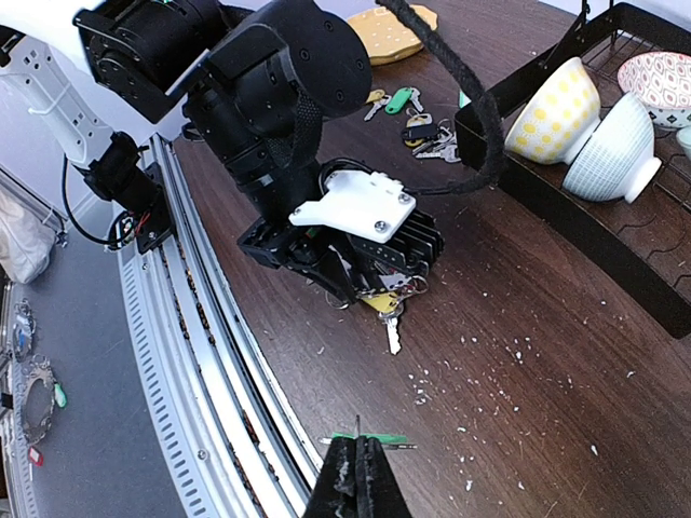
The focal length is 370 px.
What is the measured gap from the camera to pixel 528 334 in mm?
277

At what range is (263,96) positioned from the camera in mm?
167

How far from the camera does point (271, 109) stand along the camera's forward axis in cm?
17.1

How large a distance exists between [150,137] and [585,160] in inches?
29.12

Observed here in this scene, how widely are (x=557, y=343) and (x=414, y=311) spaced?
0.129 metres

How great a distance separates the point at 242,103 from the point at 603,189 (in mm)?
275

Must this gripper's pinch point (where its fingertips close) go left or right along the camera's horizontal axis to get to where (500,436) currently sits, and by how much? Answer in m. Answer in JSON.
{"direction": "right", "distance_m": 0.115}

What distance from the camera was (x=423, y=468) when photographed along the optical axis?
25.2 centimetres

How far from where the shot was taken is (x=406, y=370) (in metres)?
0.296

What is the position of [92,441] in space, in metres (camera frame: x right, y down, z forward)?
(-0.333, 0.240, 0.349)

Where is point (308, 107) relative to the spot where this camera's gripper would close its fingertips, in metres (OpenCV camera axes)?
(-0.021, -0.123, 0.068)

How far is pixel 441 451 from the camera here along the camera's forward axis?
10.03 inches

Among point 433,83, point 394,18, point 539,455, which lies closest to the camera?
point 539,455

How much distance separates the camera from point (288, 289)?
37.1 centimetres

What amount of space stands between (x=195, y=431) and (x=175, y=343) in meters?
0.106

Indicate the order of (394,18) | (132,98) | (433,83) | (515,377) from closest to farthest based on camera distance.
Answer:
1. (132,98)
2. (515,377)
3. (433,83)
4. (394,18)

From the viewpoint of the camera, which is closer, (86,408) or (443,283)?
(443,283)

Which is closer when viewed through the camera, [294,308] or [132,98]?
[132,98]

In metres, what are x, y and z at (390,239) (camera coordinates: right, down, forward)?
(0.023, -0.009, 0.206)

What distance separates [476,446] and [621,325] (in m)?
0.159

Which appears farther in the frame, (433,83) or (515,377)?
(433,83)

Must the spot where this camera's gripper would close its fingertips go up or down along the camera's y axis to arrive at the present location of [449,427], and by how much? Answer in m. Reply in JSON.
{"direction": "down", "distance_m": 0.082}

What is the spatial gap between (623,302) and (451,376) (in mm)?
167

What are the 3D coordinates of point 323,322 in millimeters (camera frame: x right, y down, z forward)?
(-25, 63, 342)

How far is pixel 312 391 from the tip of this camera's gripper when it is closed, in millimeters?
232

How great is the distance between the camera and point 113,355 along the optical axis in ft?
1.322

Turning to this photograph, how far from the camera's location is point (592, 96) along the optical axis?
246mm
